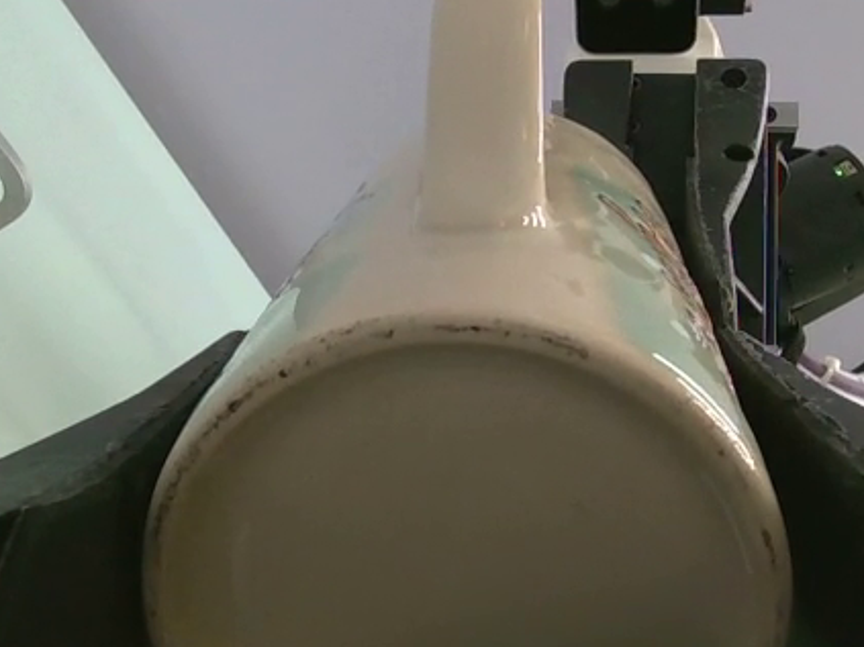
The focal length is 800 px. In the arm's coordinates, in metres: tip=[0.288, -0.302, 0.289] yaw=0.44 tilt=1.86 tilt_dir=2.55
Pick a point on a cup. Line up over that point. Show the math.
Cup: at (472, 533)
Going straight down, the gripper lands: left of the picture
Error right in the picture ~ -0.004 m
Error up in the picture ~ -0.065 m
Picture right, in the arm's axes = (cos(yaw), sin(yaw)) = (cos(0.44), sin(0.44)) = (0.905, 0.426)
Picture up, in the arm's axes = (-sin(yaw), cos(yaw)) = (-0.426, 0.905)
Move = error right * picture right + error up * picture up = -0.004 * (0.905, 0.426) + (-0.065) * (-0.426, 0.905) = (0.024, -0.061) m
New position = tip + move = (0.288, -0.302) + (0.024, -0.061) = (0.312, -0.363) m
Distance to move = sqrt(0.024**2 + (-0.061)**2) = 0.066 m
Lined up before moving (within 0.02 m)? 0.066 >= 0.02, so no
